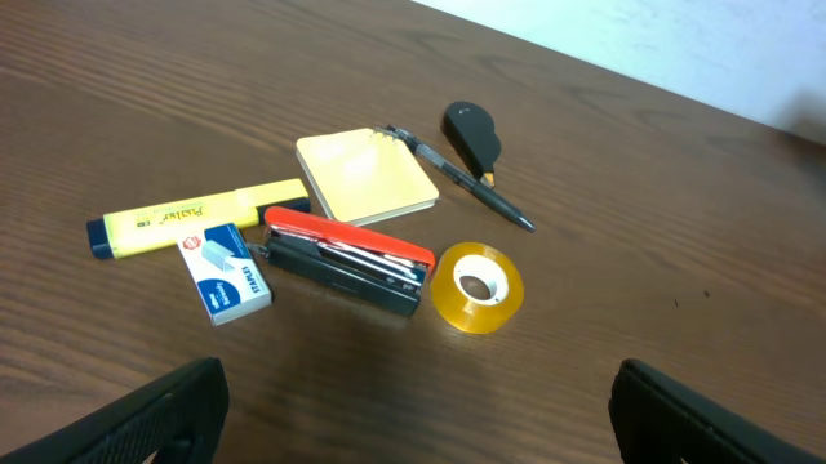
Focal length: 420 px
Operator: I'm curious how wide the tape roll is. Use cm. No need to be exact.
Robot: ~5 centimeters.
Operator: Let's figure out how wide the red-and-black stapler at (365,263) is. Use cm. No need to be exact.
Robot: ~4 centimeters.
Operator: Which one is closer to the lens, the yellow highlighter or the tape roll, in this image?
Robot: The yellow highlighter.
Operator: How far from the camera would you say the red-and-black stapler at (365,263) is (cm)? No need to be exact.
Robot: ~24 centimeters.
